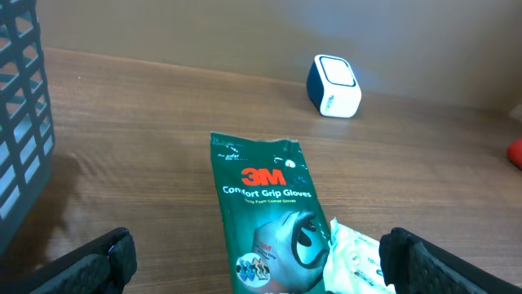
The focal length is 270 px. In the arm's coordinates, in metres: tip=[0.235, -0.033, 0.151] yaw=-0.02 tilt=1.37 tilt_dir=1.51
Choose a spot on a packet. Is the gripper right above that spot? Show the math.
Packet: at (274, 220)
Where the gripper would land: below the picture
Gap right in the picture ≈ 0.050 m
Gap up in the picture ≈ 0.124 m
Picture right, in the arm's axes = (cos(yaw), sin(yaw)) = (cos(-0.02), sin(-0.02)) = (1.000, -0.020)
Picture up, in the arm's axes = (-sin(yaw), cos(yaw)) = (0.020, 1.000)
Move = gap right × picture right + gap up × picture up = 0.050 × (1.000, -0.020) + 0.124 × (0.020, 1.000) = (0.052, 0.123) m
Target = tip + move = (0.235, -0.033) + (0.052, 0.123) = (0.287, 0.090) m
Length of the move = √(0.052² + 0.123²) = 0.134 m
Lined up (within 0.02 m)? 0.134 ≥ 0.02, so no
